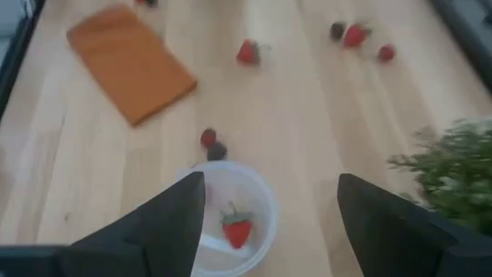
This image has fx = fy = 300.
Operator: Please report the left/right offset of the plant at pixel (484, 173) from the gripper. No need to be exact. Reply in plain English.
Robot: Probably 139mm right.
